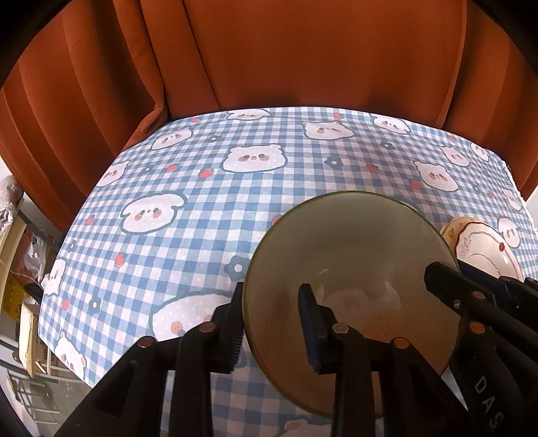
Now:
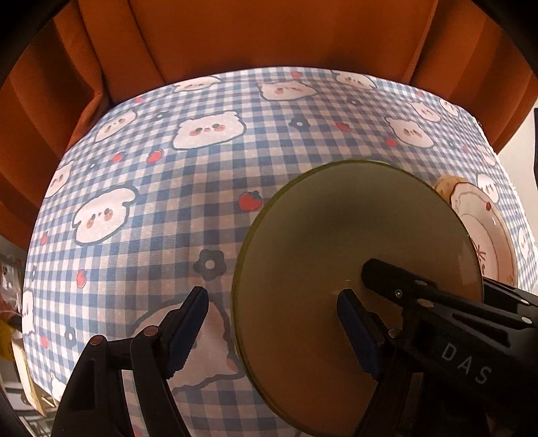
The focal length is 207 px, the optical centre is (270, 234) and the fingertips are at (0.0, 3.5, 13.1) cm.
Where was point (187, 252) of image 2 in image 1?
[221, 255]
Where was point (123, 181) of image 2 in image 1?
[175, 188]
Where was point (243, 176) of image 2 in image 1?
[279, 202]
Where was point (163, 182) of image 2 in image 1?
[210, 196]
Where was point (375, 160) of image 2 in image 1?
[393, 198]
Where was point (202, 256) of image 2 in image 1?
[233, 261]
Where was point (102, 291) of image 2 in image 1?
[138, 273]
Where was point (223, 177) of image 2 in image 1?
[262, 201]
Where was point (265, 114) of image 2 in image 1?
[305, 151]
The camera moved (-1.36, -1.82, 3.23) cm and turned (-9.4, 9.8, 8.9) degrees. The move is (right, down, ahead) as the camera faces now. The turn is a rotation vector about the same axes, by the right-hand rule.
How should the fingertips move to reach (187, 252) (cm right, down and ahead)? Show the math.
Match in image 1: (221, 255)
Lens distortion: small
Corrected for the turn = (221, 255) rotated by (9.4, -9.8, -8.9) degrees = (184, 232)
Parallax in y = 232 - 252 = -20 px
Pixels from centre = 232 - 234 = -2 px
Depth = (focal length * move down - pixels from centre * move ahead) / parallax = (207 * (-1.82) - (-2) * 3.23) / (-20) = (-376.74 - (-6.46)) / (-20) = -370.28 / (-20) = 18.5 cm
Right of the camera ~ -7.9 cm
Down from the camera ~ 1.7 cm
Offset = (right, down, depth) - fingertips = (-7.9, 1.7, 18.5) - (0.0, 3.5, 13.1) = (-7.9, -1.8, 5.4) cm
Would closing now pinch that exact spot? no
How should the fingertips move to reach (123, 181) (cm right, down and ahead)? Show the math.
Match in image 1: (175, 188)
Lens distortion: too large to triangulate
Depth ~ 21.7 cm
Right of the camera ~ -19.4 cm
Down from the camera ~ -7.1 cm
Offset = (right, down, depth) - fingertips = (-19.4, -7.1, 21.7) - (0.0, 3.5, 13.1) = (-19.4, -10.6, 8.6) cm
Would closing now pinch that exact spot? no
